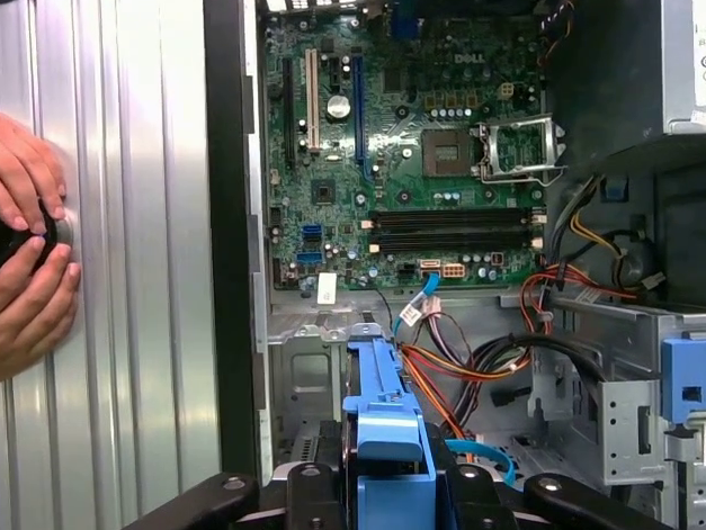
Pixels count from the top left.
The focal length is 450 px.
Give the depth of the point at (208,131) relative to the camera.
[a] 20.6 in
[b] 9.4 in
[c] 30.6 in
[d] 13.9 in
b
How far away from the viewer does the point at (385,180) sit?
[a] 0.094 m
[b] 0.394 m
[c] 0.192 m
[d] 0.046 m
b
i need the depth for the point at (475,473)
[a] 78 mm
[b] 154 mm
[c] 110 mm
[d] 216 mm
c
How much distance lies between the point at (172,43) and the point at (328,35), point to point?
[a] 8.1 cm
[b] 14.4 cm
b
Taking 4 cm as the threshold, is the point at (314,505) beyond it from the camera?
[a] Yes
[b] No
a
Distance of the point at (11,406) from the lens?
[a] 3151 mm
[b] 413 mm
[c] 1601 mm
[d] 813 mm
b
